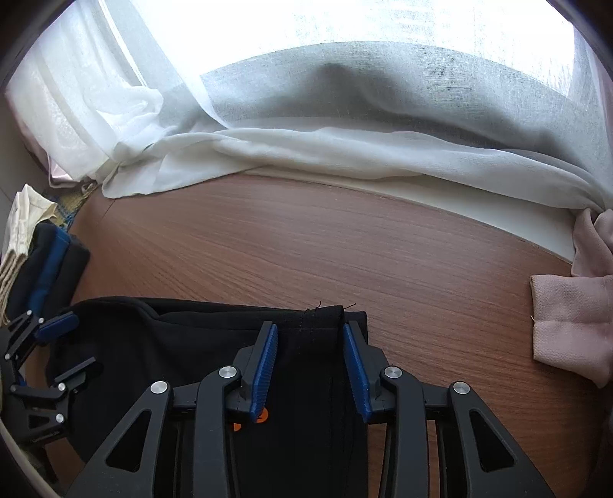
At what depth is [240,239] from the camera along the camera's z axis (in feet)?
0.596

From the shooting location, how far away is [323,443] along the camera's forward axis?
0.095 m

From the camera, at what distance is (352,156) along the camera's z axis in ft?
0.578

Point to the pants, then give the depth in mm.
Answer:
(307, 345), 118 mm

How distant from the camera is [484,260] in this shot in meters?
0.128

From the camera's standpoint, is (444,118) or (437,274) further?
(444,118)

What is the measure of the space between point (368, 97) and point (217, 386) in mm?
255

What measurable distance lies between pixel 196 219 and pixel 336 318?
0.168 meters

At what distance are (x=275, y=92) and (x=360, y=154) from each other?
133mm

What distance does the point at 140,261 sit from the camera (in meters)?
0.204

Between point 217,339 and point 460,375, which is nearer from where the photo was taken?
point 460,375

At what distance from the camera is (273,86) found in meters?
0.205

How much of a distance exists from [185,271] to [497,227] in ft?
0.829

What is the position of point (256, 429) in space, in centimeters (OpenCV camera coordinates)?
(-2.9, 9.0, 10.2)

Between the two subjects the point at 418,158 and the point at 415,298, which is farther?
the point at 418,158

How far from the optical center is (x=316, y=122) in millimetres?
222

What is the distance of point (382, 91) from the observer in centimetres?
17.5

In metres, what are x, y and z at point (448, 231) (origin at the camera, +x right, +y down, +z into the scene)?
(0.098, -0.022, 0.145)
